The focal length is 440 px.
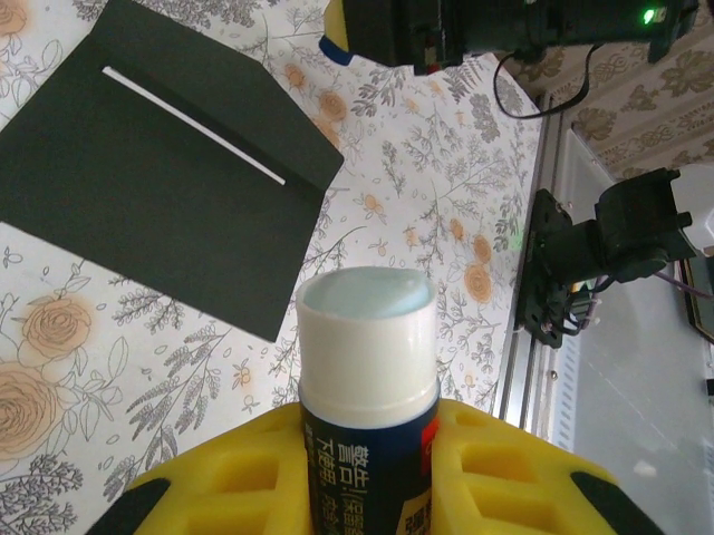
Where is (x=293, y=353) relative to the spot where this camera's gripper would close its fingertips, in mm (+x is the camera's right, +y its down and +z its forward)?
(-45, 21, 187)

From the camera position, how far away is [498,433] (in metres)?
0.075

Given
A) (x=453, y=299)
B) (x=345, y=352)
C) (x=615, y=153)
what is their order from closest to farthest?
(x=345, y=352)
(x=453, y=299)
(x=615, y=153)

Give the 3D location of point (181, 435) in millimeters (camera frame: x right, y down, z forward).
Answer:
(-95, 88, 227)

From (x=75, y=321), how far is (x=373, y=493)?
7.93 inches

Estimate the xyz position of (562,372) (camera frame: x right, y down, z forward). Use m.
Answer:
(0.218, 0.113, 0.467)

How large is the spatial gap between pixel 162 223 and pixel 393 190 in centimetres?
20.0

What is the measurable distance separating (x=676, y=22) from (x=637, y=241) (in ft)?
0.750

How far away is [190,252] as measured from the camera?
25.6cm

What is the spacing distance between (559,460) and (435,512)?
0.82 inches

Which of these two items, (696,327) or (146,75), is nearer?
(146,75)

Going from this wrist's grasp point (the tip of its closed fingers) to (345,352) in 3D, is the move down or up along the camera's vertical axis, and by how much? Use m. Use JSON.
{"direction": "up", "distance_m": 0.021}

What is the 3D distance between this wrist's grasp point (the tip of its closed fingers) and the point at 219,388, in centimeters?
17.6

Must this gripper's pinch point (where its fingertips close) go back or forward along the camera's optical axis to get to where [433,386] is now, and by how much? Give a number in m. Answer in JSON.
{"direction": "back", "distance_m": 0.020}

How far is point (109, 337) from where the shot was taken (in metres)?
0.220

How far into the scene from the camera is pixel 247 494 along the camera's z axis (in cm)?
6.1

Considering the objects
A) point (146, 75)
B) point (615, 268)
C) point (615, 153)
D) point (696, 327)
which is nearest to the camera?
point (146, 75)

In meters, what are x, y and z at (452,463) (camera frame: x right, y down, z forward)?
(0.014, 0.030, 0.067)

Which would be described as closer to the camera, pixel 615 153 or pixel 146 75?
pixel 146 75

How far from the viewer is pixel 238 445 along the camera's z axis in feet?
0.243

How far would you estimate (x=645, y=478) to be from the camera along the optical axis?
0.512 meters

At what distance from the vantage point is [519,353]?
431mm

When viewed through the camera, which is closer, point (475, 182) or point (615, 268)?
point (615, 268)

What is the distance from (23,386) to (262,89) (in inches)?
9.16

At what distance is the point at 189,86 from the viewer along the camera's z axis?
0.285 meters

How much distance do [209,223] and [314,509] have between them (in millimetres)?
220

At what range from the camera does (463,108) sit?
49.7cm
